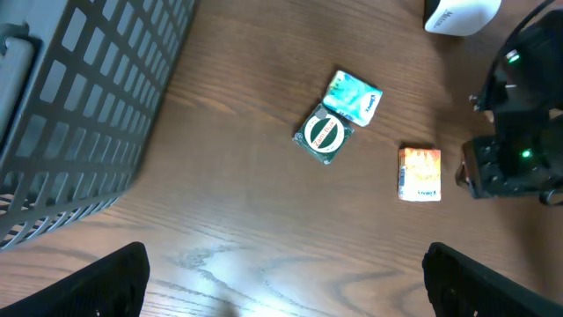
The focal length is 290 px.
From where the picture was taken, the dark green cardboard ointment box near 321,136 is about 40.0 centimetres away.
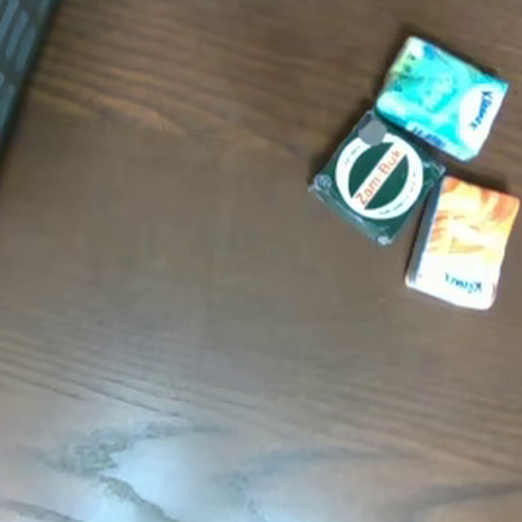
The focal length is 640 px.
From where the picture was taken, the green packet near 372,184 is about 40.1 centimetres away.
